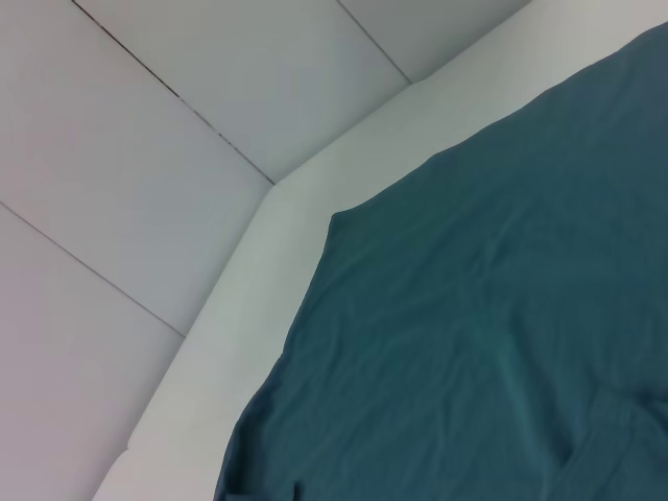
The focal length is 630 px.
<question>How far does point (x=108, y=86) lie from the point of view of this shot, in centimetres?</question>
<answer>Its depth is about 110.1 centimetres.</answer>
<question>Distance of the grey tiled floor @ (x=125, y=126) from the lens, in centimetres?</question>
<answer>110.5 centimetres.</answer>
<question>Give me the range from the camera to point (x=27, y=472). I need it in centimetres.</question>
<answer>Somewhere near 85.5 centimetres.</answer>
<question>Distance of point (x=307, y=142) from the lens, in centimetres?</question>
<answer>Approximately 117.8 centimetres.</answer>
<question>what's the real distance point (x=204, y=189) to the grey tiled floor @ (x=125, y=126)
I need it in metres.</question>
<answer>0.172 metres</answer>
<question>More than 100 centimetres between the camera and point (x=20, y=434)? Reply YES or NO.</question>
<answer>NO</answer>
